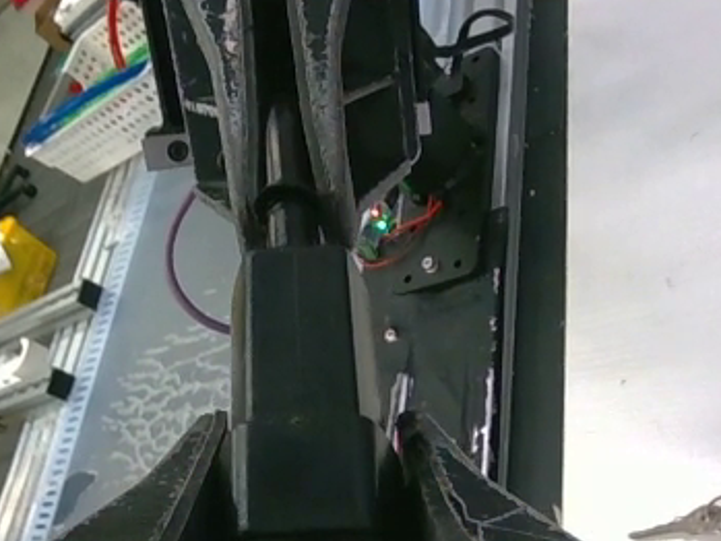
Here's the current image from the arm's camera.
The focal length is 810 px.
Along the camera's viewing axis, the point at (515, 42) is 61 cm out.
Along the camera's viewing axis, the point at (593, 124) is 52 cm out.
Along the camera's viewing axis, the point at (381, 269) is 57 cm out.
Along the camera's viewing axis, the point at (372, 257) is 58 cm out.
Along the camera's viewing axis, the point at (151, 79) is 85 cm out.
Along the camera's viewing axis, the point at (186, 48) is 20 cm out.
